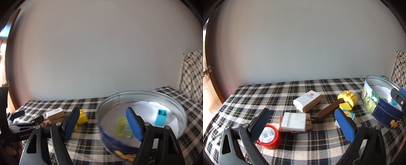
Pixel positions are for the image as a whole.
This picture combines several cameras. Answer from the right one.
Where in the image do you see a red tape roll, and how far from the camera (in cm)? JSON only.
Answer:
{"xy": [269, 136], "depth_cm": 11.9}

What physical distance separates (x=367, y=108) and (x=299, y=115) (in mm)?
212

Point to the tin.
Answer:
[383, 101]

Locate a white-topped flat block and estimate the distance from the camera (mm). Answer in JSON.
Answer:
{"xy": [294, 121], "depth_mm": 142}

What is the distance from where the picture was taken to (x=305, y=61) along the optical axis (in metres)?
0.332

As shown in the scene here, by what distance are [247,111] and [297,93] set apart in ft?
0.650

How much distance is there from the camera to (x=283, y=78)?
14.33 inches

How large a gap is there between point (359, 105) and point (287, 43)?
0.362 metres

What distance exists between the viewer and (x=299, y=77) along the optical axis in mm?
364

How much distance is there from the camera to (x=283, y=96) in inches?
10.74

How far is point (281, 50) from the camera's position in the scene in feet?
0.994

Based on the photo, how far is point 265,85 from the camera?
357 millimetres

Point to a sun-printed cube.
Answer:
(349, 114)

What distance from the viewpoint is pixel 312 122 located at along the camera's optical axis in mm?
175

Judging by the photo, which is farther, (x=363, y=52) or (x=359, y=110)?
(x=363, y=52)

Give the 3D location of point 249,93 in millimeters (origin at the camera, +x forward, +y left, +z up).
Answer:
(305, 253, -29)

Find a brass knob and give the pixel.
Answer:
[205, 72]

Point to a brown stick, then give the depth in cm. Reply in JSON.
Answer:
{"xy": [328, 112], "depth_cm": 17.2}

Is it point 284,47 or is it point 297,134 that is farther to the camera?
point 284,47

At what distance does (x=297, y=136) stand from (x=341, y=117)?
4.26 inches

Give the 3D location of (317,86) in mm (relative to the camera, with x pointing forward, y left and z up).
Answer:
(317, -62, 0)

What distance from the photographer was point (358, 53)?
12.02 inches
